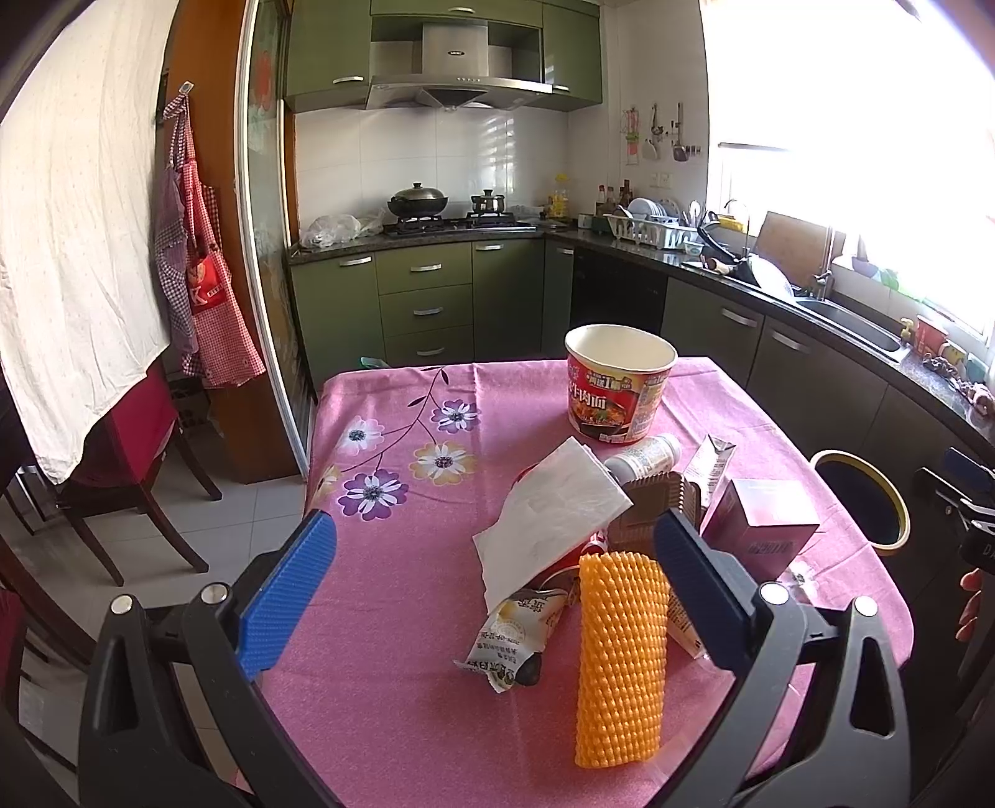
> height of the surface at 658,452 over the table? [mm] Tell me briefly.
Relative to the table, the height of the surface at 658,452 is 42 mm.
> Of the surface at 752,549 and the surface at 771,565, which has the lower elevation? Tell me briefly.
Of the surface at 752,549 and the surface at 771,565, the surface at 771,565 is lower.
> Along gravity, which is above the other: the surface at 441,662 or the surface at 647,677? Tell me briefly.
Of the surface at 441,662 and the surface at 647,677, the surface at 647,677 is higher.
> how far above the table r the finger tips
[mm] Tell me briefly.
To bring its tips level with the table, the hand must descend 174 mm.
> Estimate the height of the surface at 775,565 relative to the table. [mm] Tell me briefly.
Measured up from the table, the surface at 775,565 is at 25 mm.
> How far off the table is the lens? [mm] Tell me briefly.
The camera is 273 mm above the table.
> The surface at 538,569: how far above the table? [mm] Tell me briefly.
The surface at 538,569 is 52 mm above the table.
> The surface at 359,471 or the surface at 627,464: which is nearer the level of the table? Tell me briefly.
Of the surface at 359,471 and the surface at 627,464, the surface at 359,471 is lower.
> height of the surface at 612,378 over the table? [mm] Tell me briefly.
The surface at 612,378 is 90 mm above the table.
